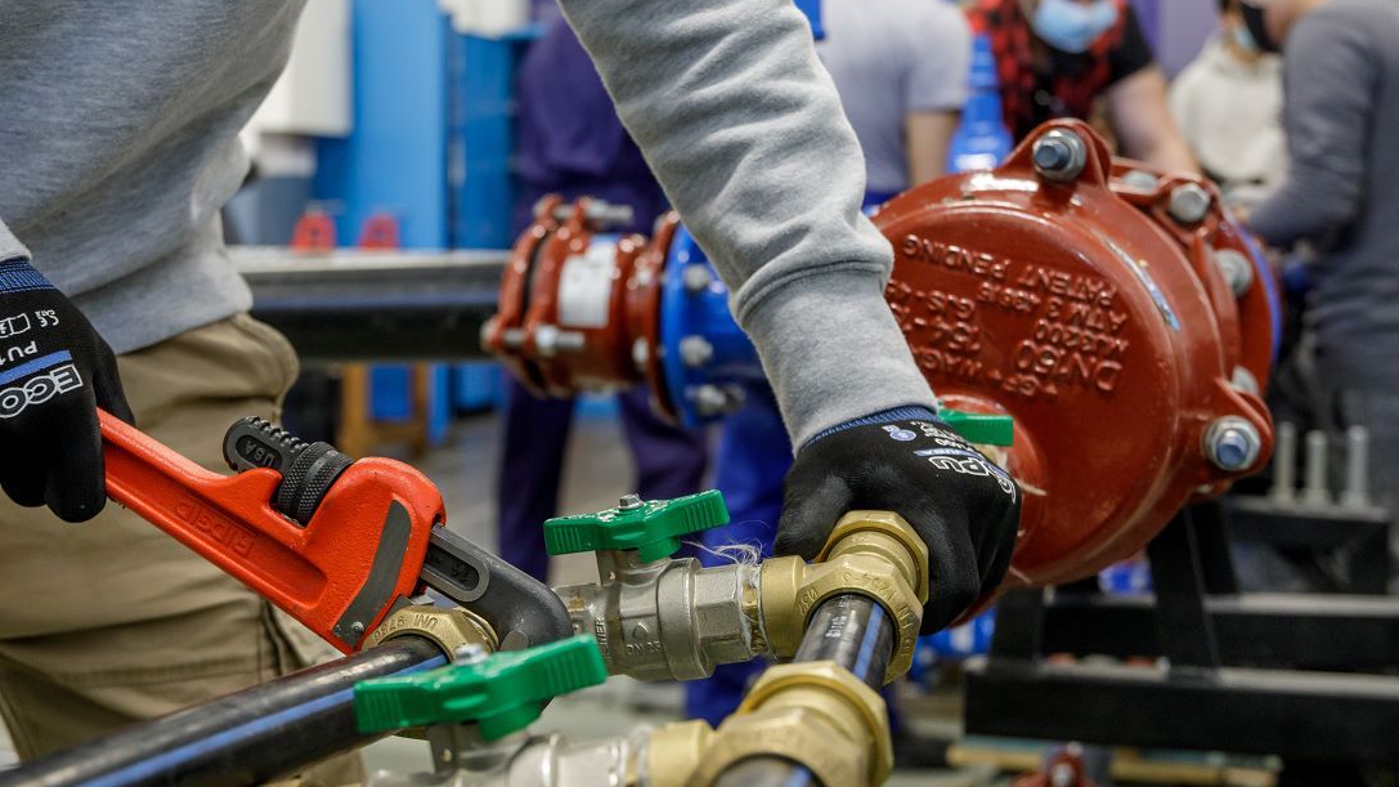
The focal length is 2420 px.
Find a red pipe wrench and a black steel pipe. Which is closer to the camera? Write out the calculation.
Red pipe wrench: pixel (321, 532), depth ≈ 155.0 cm
Black steel pipe: pixel (375, 302), depth ≈ 295.9 cm
Depths: 155.0 < 295.9
Closer: red pipe wrench
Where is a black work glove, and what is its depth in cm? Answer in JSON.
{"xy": [0, 390], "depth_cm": 149.9}
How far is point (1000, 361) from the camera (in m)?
1.902
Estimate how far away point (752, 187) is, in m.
1.689
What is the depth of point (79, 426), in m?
1.523
